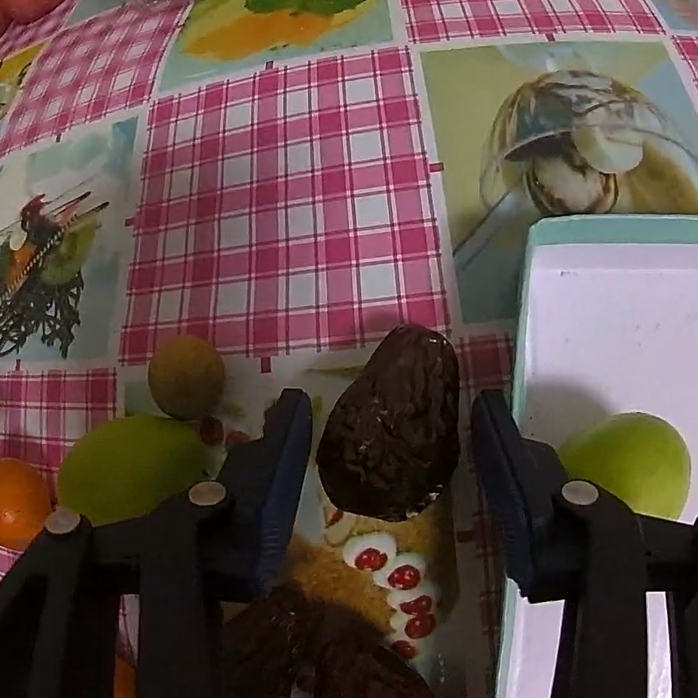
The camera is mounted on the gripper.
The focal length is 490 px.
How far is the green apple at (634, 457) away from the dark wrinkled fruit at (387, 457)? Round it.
2 inches

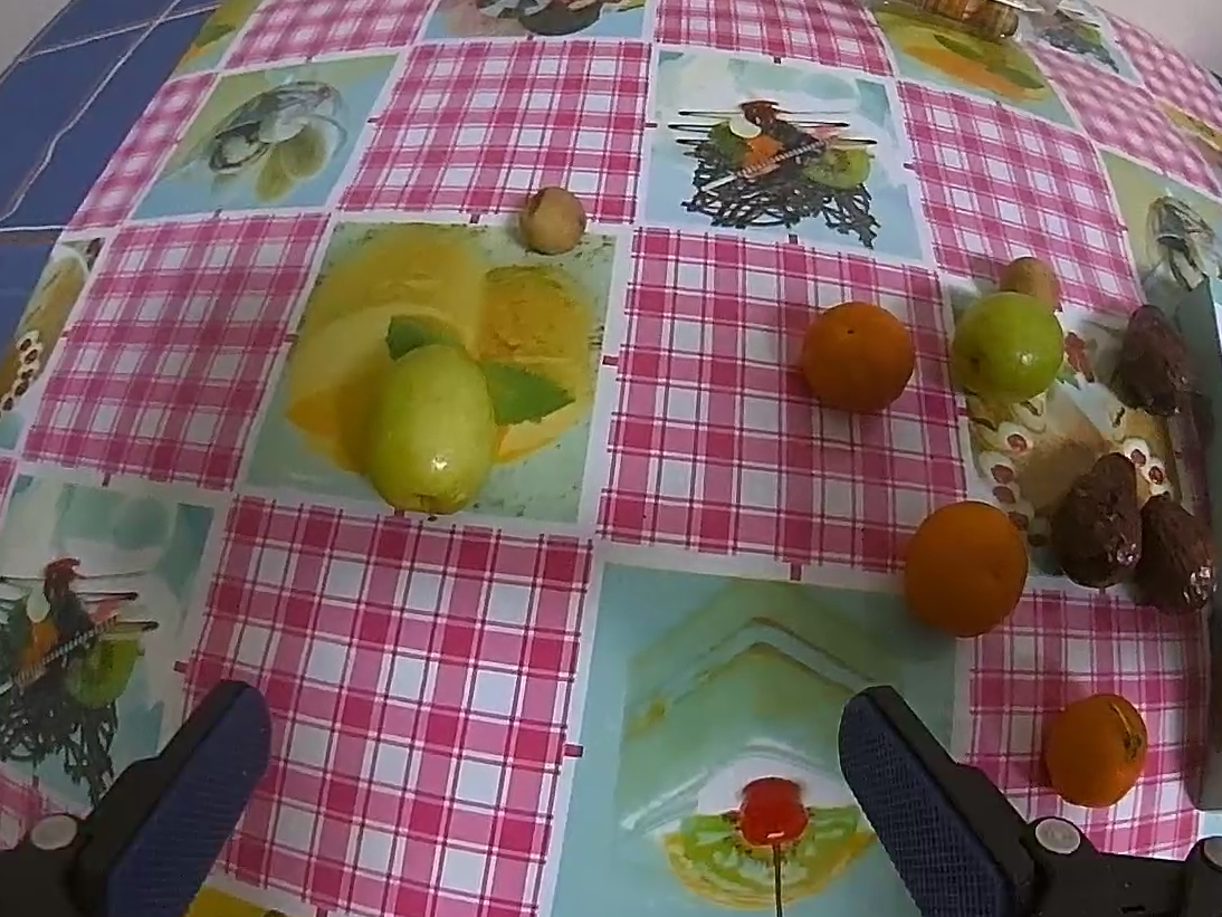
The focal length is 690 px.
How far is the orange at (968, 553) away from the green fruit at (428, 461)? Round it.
6 inches

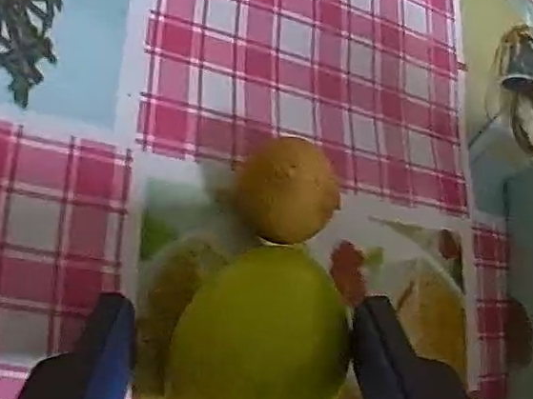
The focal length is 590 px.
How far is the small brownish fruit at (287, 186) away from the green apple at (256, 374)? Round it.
2 inches

